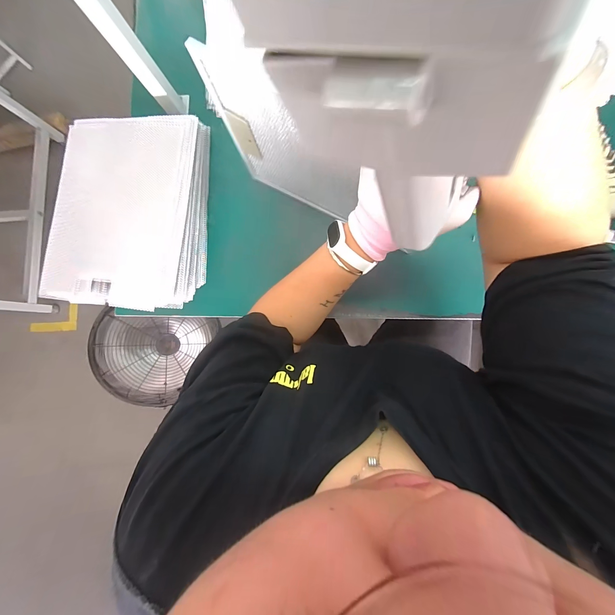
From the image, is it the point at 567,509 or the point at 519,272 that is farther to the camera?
the point at 519,272

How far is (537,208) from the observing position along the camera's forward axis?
229 millimetres

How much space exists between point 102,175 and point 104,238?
4.19 inches

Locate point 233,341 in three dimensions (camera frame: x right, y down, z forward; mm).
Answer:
(-95, 44, 358)

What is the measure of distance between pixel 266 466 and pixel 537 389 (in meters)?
0.218

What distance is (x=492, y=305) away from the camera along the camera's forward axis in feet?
0.953

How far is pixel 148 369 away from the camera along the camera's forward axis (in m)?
0.990

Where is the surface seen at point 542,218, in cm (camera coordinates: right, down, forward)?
(19.7, -7.4, 23.3)

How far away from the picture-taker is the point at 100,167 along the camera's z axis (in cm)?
48.5

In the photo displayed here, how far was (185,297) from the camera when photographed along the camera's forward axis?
0.496 m

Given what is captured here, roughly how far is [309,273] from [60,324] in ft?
5.220

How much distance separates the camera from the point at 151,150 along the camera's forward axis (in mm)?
490

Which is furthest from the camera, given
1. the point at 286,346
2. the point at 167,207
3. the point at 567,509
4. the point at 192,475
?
the point at 167,207

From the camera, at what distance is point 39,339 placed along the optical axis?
60.19 inches

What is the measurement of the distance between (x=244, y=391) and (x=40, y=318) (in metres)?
1.736

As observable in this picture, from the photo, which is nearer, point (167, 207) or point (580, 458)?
point (580, 458)

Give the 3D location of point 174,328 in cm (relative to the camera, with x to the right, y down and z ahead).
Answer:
(-49.2, 7.8, 103.0)

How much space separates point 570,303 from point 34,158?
6.852 feet

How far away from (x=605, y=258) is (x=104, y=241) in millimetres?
672

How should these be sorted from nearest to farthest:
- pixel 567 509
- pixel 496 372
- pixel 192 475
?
pixel 567 509, pixel 192 475, pixel 496 372

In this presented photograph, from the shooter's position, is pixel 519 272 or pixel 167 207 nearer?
pixel 519 272

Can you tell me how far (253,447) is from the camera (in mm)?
231

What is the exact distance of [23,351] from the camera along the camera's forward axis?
150.9 centimetres
